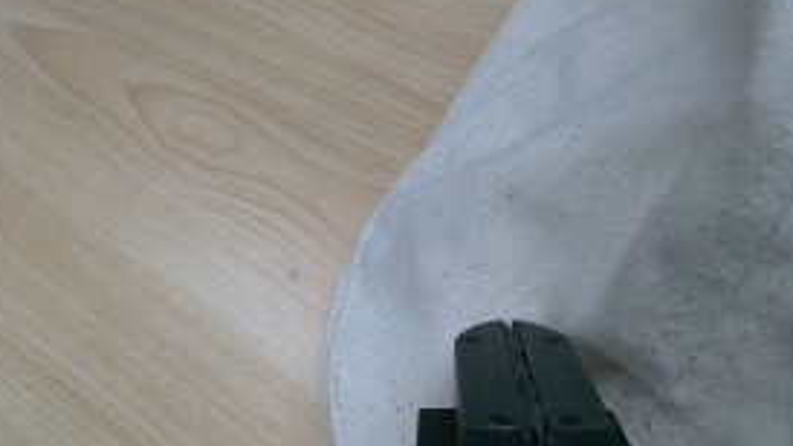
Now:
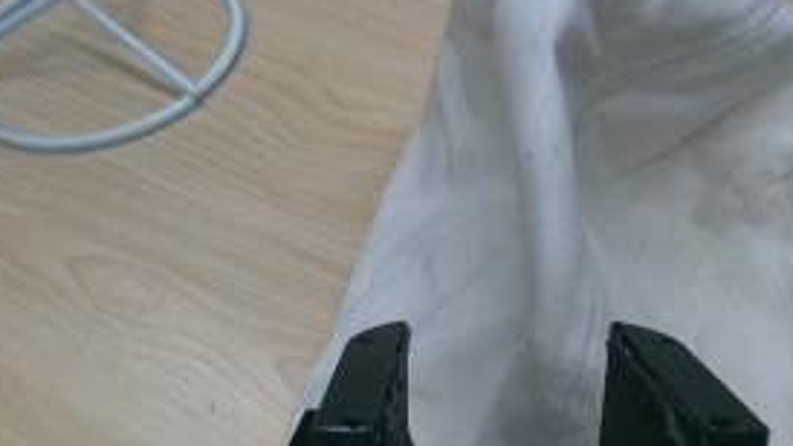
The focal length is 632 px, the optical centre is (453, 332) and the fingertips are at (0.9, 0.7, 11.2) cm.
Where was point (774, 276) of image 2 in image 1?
out of view
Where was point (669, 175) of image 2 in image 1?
out of view
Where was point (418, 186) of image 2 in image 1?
out of view
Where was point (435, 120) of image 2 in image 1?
out of view
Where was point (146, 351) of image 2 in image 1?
[217, 200]
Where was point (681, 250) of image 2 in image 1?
out of view
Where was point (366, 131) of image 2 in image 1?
out of view
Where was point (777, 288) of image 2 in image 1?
out of view
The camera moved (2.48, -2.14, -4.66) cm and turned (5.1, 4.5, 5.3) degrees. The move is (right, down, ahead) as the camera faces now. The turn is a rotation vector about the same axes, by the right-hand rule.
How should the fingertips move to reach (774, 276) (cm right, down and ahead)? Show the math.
In image 1: out of view, so can't triangulate
Estimated depth: about 20.3 cm
Right of the camera = (x - centre x) * depth / focal length = (774 - 453) * 20.3 / 632 = 10.3 cm
Down from the camera = (y - centre y) * depth / focal length = (276 - 332) * 20.3 / 632 = -1.8 cm
Offset = (right, down, depth) - fingertips = (10.3, -1.8, 20.3) - (0.9, 0.7, 11.2) = (9.4, -2.5, 9.1) cm
Between the fingers? no
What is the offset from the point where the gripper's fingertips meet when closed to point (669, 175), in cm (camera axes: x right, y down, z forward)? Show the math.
In image 1: out of view, so can't triangulate
Estimated depth: about 21.9 cm
Right of the camera = (x - centre x) * depth / focal length = (669 - 453) * 21.9 / 632 = 7.5 cm
Down from the camera = (y - centre y) * depth / focal length = (175 - 332) * 21.9 / 632 = -5.4 cm
Offset = (right, down, depth) - fingertips = (7.5, -5.4, 21.9) - (0.9, 0.7, 11.2) = (6.6, -6.1, 10.7) cm
Between the fingers? no
